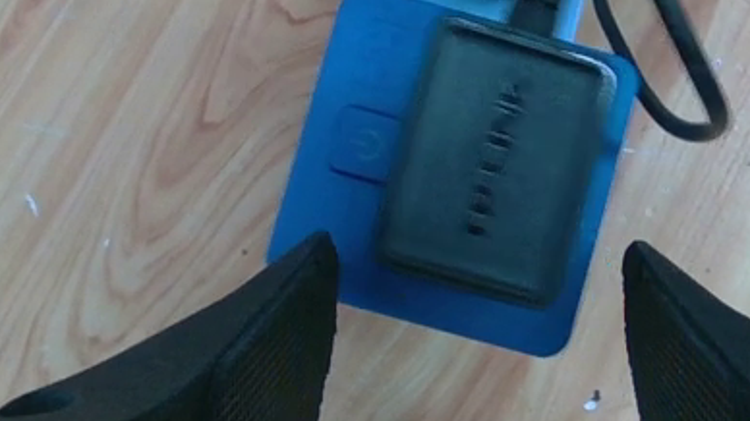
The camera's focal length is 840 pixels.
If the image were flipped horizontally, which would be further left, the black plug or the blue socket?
The black plug
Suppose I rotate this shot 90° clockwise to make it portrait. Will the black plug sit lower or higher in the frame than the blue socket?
Lower
